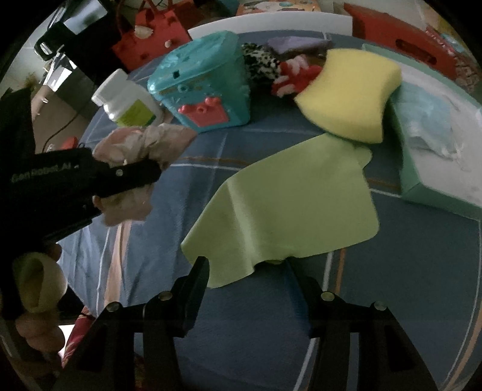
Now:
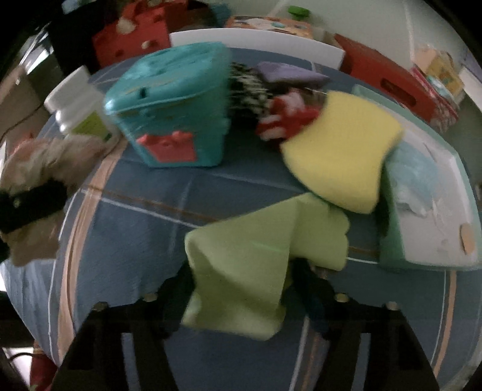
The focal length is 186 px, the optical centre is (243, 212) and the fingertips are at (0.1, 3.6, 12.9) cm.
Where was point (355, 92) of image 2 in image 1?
[362, 50]
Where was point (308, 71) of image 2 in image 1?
[315, 39]
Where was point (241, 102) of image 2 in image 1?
[257, 72]
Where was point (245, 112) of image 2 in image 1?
[264, 80]
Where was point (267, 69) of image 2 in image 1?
[276, 43]
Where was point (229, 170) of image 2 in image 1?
[257, 125]
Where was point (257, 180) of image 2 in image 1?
[280, 130]
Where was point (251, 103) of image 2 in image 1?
[265, 71]
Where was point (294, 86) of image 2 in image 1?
[303, 53]
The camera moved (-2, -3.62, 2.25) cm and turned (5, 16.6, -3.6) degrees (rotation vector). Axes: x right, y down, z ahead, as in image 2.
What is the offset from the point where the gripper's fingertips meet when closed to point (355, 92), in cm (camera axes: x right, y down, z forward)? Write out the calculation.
Same point in image 1: (362, 50)
Lens distortion: too large to triangulate
Depth ≈ 17.3 cm
Right of the camera ≈ 14.8 cm
Down from the camera ≈ -15.8 cm
From the fingertips = (right, down, depth) - fingertips = (14.8, -15.8, 17.3) - (0.1, 3.6, 12.9) = (14.7, -19.4, 4.4) cm
Would the fingertips close on that exact spot? no
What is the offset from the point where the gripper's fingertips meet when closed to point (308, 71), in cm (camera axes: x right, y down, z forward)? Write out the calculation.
Same point in image 1: (315, 39)
Lens distortion: too large to triangulate
Depth ≈ 15.1 cm
Right of the camera ≈ 7.2 cm
Down from the camera ≈ -15.5 cm
From the fingertips = (right, down, depth) - fingertips = (7.2, -15.5, 15.1) - (0.1, 3.6, 12.9) = (7.1, -19.1, 2.2) cm
Would the fingertips close on that exact spot? no
